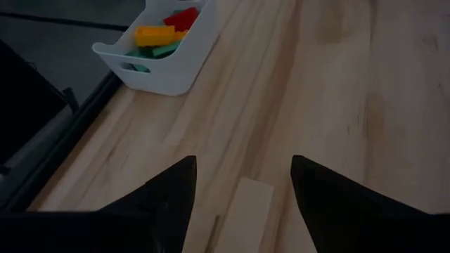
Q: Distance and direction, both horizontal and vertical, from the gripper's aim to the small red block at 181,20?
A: 9.2 centimeters left, 10.0 centimeters up
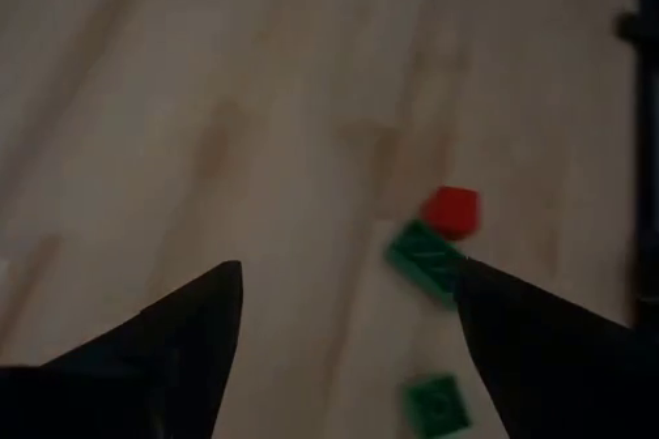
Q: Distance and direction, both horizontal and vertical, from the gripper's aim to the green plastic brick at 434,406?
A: 6.3 centimeters right, 14.7 centimeters down
